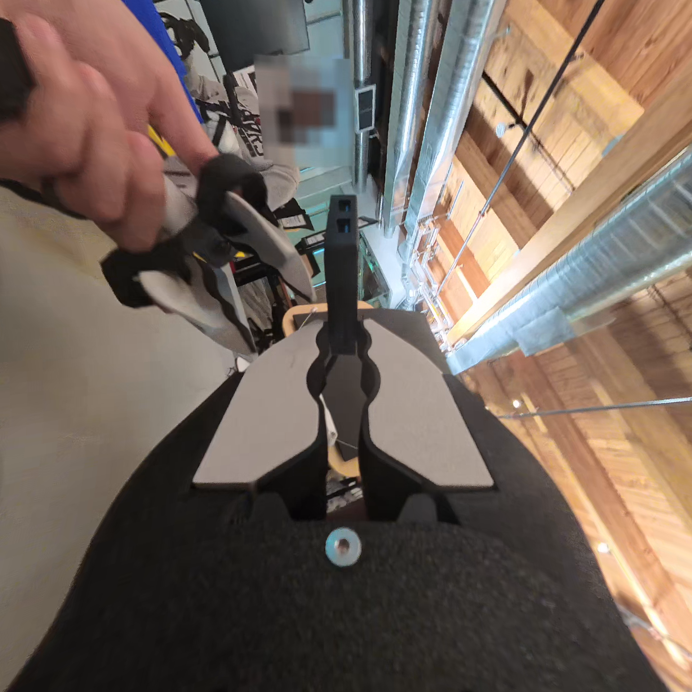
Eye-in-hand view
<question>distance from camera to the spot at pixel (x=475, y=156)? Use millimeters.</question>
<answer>Around 3560 mm.</answer>
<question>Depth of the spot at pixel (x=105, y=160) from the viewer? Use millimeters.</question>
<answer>Around 134 mm.</answer>
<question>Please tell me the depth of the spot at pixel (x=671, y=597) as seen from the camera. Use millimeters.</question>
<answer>Around 3249 mm.</answer>
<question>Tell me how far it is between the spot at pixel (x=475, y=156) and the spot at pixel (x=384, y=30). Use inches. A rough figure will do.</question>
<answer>Around 93 in.</answer>
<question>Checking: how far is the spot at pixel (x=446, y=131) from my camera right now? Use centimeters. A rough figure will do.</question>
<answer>Around 312 cm.</answer>
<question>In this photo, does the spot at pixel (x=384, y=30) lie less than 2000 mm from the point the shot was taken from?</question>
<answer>No.</answer>
